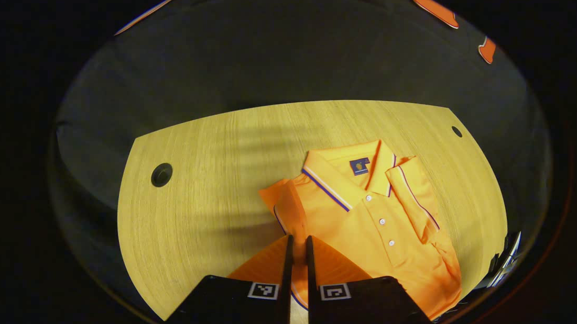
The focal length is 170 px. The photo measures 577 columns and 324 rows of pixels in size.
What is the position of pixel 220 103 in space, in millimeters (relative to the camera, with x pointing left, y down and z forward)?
(156, -152, 340)

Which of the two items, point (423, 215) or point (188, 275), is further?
point (423, 215)

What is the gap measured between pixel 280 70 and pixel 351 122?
20.2 cm

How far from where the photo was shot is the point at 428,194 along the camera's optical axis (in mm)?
230

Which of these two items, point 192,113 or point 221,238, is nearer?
point 221,238

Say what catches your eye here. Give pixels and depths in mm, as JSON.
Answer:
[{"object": "wooden table", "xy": [210, 187], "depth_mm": 259}, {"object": "orange polo shirt", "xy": [383, 224], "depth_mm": 210}]

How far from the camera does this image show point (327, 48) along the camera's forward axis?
0.799ft

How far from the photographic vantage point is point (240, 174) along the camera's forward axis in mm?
275

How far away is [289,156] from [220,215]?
0.531 feet

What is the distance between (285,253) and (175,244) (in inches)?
8.62

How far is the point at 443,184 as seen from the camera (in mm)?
249

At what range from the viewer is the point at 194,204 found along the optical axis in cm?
24.0

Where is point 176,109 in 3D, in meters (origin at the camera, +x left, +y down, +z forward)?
(0.267, -0.144, 0.318)

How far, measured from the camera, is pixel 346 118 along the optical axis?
1.175ft

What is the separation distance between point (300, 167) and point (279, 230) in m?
0.124

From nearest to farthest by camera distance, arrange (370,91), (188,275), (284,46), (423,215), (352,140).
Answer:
1. (188,275)
2. (423,215)
3. (284,46)
4. (352,140)
5. (370,91)

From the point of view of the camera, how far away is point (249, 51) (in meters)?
0.233

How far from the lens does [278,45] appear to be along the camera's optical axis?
0.230 m
